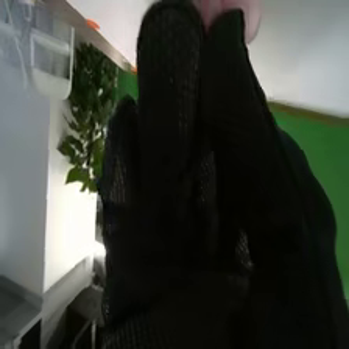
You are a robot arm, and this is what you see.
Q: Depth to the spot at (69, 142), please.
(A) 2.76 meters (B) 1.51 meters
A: A
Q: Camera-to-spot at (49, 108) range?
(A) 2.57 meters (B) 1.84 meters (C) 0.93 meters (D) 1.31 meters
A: A
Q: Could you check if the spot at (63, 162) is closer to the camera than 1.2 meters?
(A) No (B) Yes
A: A
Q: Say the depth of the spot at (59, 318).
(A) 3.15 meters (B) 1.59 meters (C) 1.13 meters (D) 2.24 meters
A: A
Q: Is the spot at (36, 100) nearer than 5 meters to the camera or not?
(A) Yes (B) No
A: A
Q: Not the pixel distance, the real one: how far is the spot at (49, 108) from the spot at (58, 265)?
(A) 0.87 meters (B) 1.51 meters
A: B
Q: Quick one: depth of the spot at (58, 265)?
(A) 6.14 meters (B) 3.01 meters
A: B
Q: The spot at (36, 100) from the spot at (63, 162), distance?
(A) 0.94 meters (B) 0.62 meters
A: B
